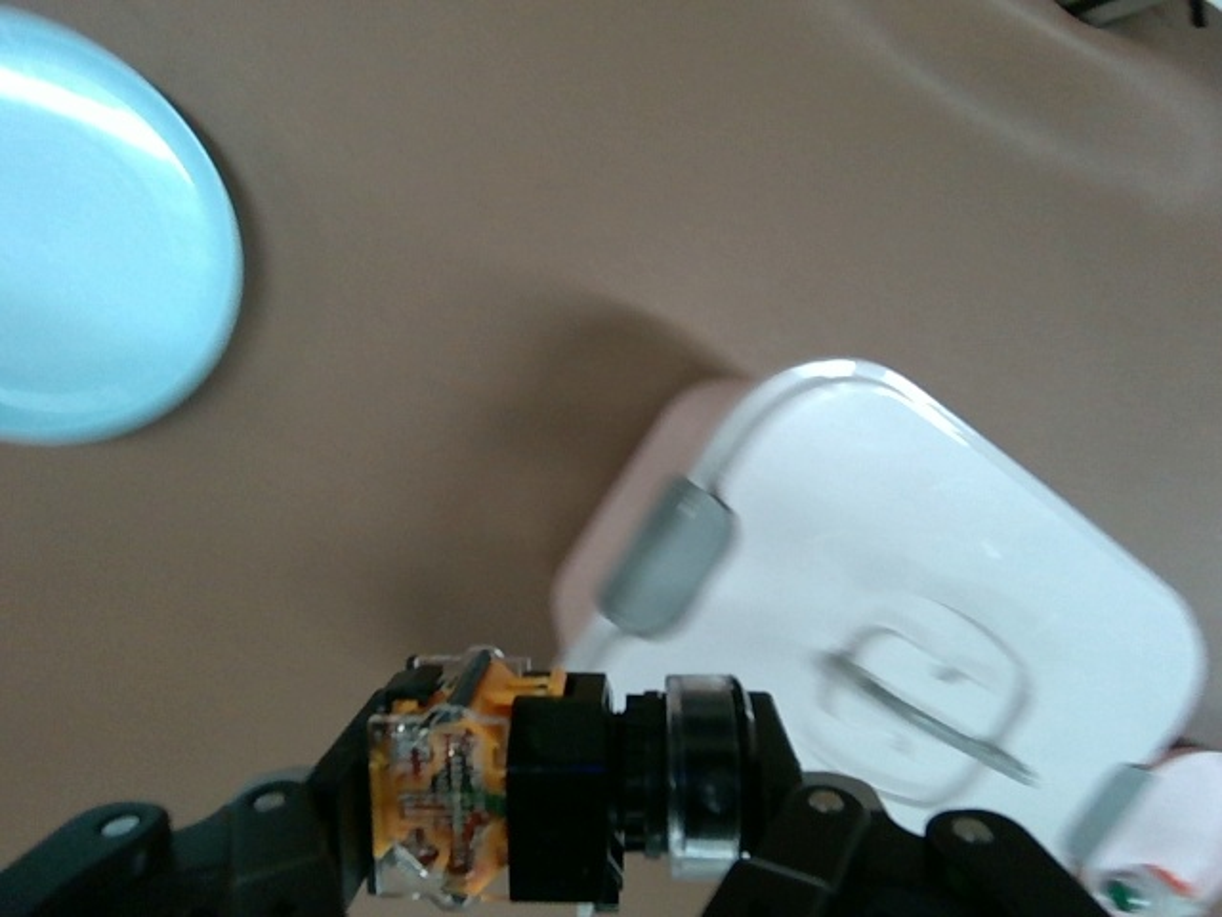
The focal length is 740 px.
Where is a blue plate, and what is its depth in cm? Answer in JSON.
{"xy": [96, 251], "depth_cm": 35.2}
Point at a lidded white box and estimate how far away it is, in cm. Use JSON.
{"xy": [917, 612], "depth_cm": 34.0}
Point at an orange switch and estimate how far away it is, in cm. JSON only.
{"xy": [438, 805], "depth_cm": 12.3}
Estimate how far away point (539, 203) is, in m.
0.404
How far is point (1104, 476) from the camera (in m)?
0.542
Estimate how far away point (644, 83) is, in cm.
40.2
